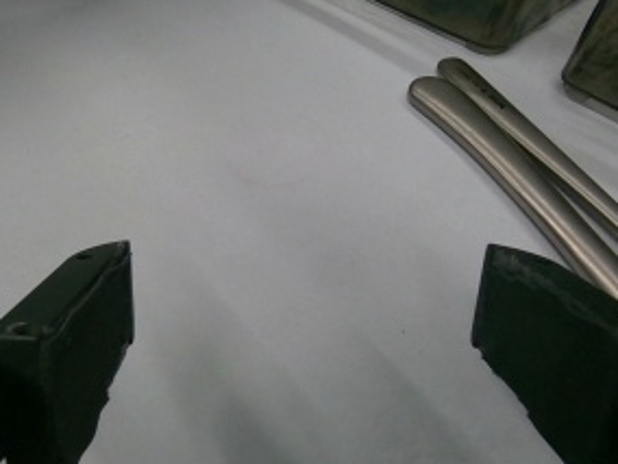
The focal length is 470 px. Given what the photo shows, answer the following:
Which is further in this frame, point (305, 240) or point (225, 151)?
point (225, 151)

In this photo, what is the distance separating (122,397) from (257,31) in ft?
0.576

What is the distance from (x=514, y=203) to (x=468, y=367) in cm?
6.0

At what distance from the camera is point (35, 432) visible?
0.193ft

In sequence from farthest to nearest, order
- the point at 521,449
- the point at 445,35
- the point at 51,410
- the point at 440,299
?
the point at 445,35 → the point at 440,299 → the point at 521,449 → the point at 51,410

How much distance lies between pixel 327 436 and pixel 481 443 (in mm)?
36

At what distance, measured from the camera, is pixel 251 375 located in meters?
0.124

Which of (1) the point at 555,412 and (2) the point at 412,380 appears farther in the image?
(2) the point at 412,380

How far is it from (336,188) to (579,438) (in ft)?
0.351

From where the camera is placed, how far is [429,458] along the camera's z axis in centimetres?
11.3

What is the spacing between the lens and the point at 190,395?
0.121 m

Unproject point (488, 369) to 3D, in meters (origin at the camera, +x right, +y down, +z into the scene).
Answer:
(0.046, 0.035, 0.127)

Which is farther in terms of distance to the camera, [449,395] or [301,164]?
[301,164]

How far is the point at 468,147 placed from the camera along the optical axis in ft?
0.570

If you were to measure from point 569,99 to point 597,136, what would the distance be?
0.021m

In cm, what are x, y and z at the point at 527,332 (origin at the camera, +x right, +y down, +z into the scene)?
(3.5, 1.6, 8.1)

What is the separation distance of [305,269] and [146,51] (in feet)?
0.470

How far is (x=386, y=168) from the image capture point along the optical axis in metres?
0.169

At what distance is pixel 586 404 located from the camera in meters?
0.070

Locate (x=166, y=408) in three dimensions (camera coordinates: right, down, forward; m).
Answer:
(-0.037, 0.046, 0.119)

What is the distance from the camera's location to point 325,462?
112 millimetres

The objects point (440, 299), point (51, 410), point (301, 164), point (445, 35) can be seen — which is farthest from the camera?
point (445, 35)

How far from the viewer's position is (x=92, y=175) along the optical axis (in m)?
0.169
